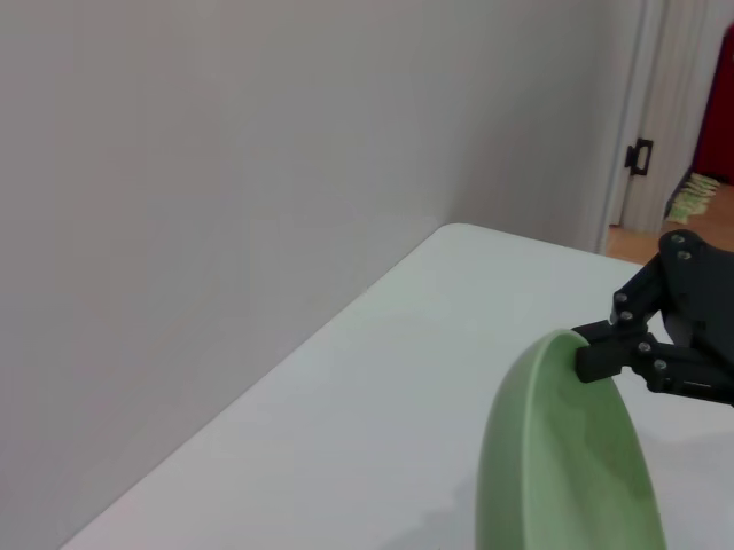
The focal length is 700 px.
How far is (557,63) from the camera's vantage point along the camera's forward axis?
104.3 centimetres

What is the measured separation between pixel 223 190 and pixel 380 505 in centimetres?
23.6

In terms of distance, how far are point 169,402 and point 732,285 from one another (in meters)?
0.355

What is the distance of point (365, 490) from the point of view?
1.570 feet

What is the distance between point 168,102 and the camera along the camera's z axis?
405 millimetres

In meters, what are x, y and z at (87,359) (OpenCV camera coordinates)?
(-0.159, 0.048, 0.413)

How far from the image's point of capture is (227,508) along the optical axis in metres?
0.468

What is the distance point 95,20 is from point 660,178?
8.139ft

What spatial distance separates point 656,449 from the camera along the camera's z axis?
19.96 inches

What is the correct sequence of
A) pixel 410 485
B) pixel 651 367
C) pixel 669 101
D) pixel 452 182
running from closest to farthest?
pixel 651 367 → pixel 410 485 → pixel 452 182 → pixel 669 101

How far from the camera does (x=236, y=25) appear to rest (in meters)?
0.434

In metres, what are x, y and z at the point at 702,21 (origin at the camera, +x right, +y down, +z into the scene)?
(1.075, -0.807, 2.208)

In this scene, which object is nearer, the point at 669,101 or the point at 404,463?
the point at 404,463

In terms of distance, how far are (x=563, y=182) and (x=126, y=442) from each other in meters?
1.005

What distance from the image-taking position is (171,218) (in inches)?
17.20

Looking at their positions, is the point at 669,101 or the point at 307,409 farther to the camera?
the point at 669,101

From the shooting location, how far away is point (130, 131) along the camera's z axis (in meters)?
0.388
